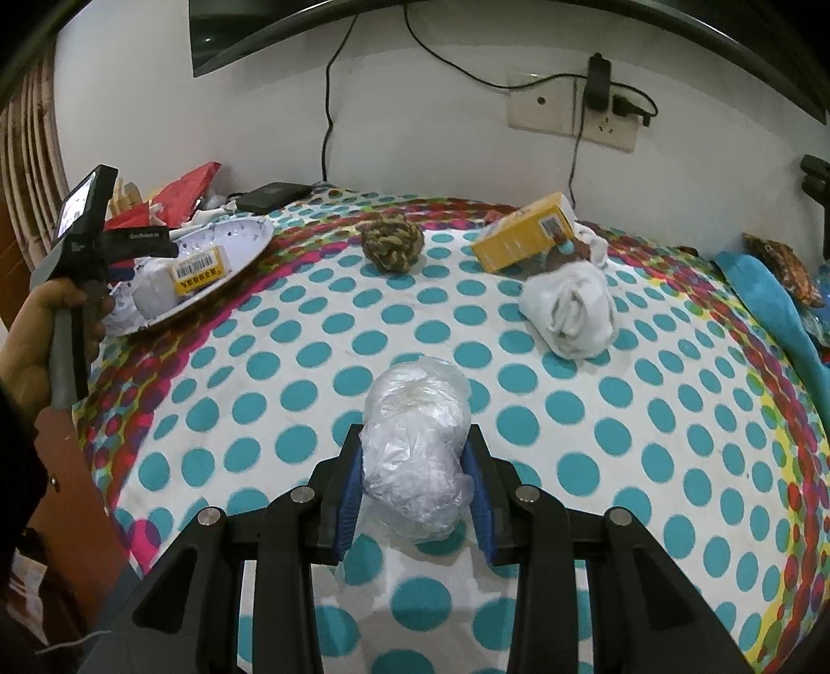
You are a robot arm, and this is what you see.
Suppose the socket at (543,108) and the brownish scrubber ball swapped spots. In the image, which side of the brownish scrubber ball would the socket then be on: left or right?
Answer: Left
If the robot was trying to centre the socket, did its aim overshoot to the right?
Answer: No
